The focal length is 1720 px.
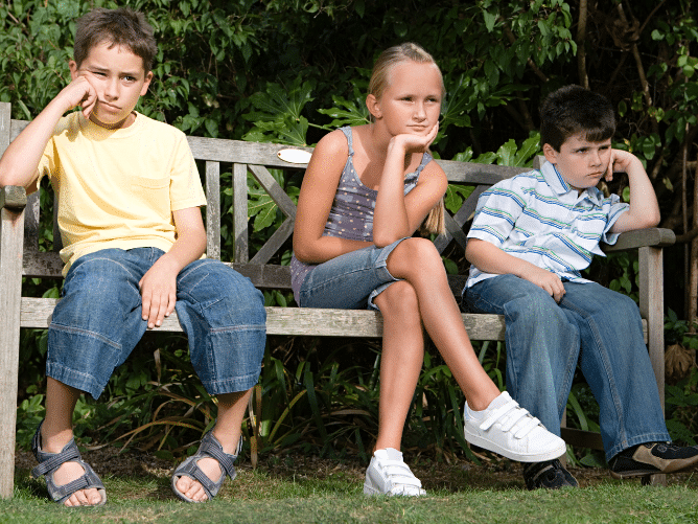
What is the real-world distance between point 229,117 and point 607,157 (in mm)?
2243

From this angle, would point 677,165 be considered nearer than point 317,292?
No

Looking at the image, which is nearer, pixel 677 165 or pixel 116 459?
pixel 116 459

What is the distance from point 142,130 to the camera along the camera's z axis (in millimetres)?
5141

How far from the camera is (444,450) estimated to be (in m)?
6.69

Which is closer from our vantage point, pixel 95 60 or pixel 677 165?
pixel 95 60

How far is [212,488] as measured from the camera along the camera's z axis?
13.9 ft

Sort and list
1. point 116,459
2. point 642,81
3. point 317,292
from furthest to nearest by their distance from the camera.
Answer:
point 642,81 > point 116,459 > point 317,292

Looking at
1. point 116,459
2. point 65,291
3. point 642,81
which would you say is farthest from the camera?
point 642,81

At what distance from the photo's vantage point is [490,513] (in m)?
3.66

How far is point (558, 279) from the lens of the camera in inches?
212

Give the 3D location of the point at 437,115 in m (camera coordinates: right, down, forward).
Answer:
(0.28, -0.46, 5.42)

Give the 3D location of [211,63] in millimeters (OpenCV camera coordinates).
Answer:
(-604, -872, 7555)

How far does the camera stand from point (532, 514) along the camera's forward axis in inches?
144

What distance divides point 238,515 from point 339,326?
4.05 ft

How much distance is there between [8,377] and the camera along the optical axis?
4274 mm

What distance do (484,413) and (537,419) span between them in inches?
5.5

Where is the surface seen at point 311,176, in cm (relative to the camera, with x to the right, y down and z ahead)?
(-12, -27, 535)

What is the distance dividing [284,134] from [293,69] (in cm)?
93

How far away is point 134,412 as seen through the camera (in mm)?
6779

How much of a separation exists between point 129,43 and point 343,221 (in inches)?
40.9

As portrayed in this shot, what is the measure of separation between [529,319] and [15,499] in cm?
158

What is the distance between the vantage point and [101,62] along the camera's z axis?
15.8 ft
